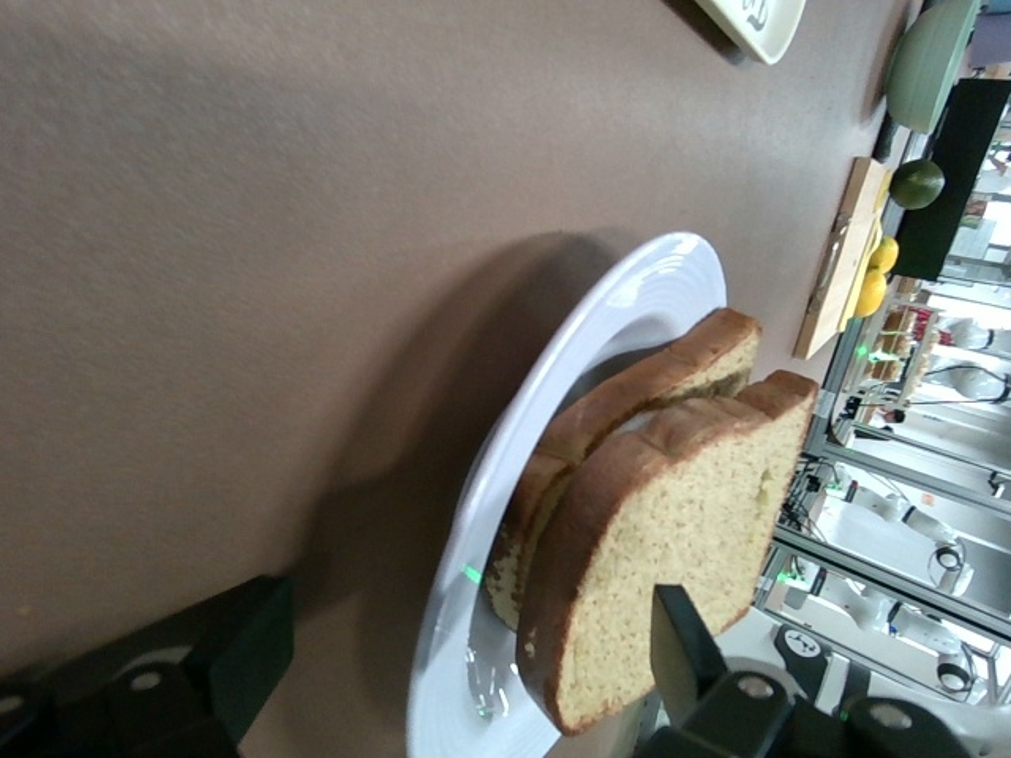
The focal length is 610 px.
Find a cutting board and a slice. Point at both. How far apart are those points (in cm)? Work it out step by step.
Cutting board: pixel (830, 307), depth: about 79.0 cm
Slice: pixel (672, 504), depth: about 19.5 cm
Gap across the image: about 38.9 cm
Depth gap = 79.0 - 19.5 = 59.5 cm
Straight-line distance = sqrt(gap across the image^2 + depth gap^2) = sqrt(38.9^2 + 59.5^2) = 71.1 cm
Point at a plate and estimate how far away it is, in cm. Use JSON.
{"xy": [654, 296], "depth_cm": 20.2}
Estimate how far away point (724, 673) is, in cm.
11.2
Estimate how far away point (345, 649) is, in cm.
17.8
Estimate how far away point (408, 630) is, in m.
0.204
